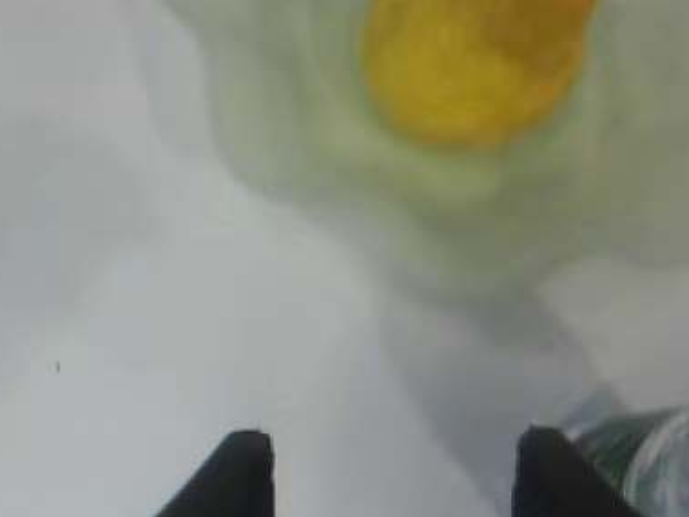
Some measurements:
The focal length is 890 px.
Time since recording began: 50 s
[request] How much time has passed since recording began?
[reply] 50 s
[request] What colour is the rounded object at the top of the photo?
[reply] The rounded object is yellow-orange.
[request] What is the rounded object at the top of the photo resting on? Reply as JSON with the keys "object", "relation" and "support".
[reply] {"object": "rounded object", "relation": "on", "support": "translucent wavy-edged dish"}
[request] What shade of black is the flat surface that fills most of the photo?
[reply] It isn't black; it's white.
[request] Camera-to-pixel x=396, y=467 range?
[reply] 29.4 centimetres from the camera.
